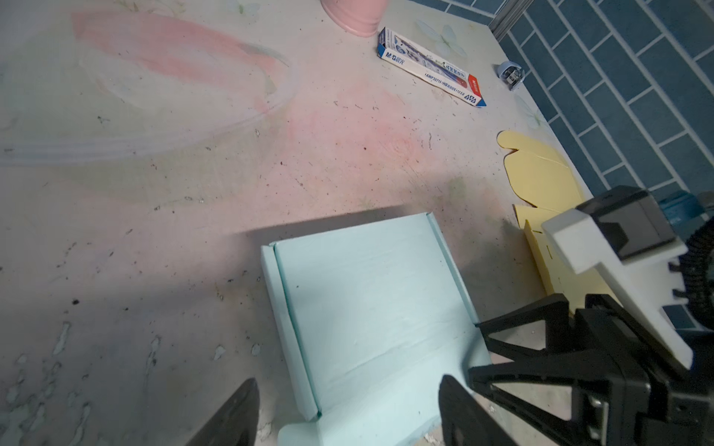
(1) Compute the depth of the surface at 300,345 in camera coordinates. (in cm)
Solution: I'd say 15.3cm.
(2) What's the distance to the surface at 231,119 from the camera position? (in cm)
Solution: It's roughly 23.6cm from the lens.
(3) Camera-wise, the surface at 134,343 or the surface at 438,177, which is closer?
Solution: Closer: the surface at 134,343
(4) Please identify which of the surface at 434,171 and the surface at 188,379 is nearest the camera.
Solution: I'd say the surface at 188,379.
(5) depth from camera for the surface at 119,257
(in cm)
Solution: It's about 16.7cm away.
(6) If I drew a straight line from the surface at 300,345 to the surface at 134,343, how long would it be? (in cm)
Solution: Looks like 10.3cm.
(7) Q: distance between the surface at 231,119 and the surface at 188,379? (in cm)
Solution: It comes to 20.5cm.
